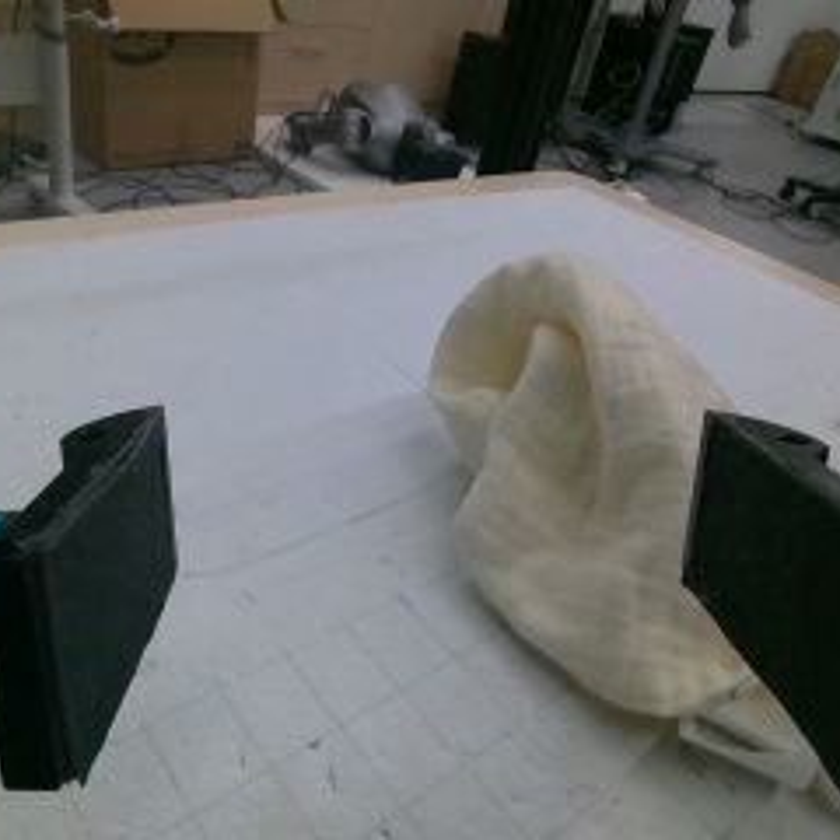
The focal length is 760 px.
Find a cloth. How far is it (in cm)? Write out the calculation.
Pixel: (572, 393)
Edges: (552, 255), (635, 710)
Apparent span = √((635 − 552)² + (710 − 255)²) = 463 px
Actual span ≈ 13.8 cm
Distance from the camera = focal length × actual span / apparent span = 760 × 13.8 / 463 = 22.7 cm
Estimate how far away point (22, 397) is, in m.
0.273
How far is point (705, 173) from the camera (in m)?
3.364
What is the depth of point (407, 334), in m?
0.362
